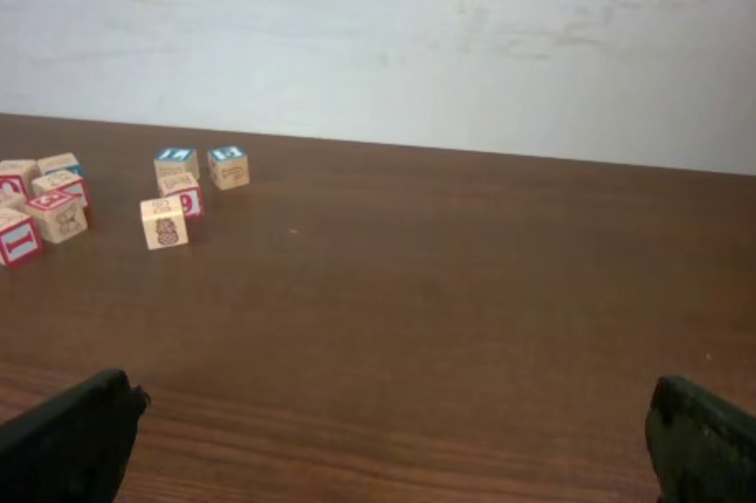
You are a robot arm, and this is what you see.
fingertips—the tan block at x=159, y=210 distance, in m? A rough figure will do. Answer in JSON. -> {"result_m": 0.37}
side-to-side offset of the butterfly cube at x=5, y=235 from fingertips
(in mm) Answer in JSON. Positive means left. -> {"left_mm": 286}
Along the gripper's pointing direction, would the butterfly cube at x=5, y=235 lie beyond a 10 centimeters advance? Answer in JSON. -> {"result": true}
